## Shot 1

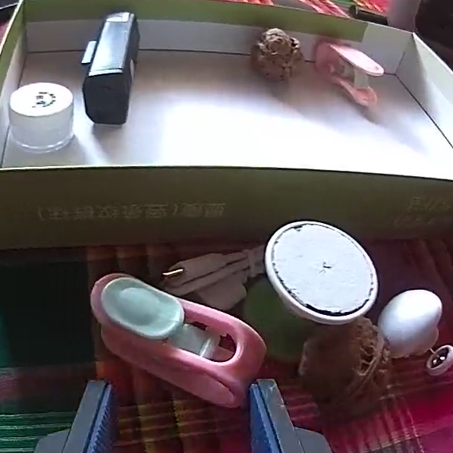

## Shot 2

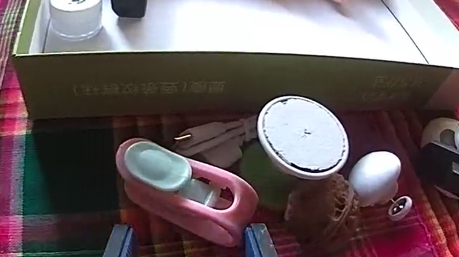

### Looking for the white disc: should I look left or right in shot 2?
right

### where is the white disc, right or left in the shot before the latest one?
right

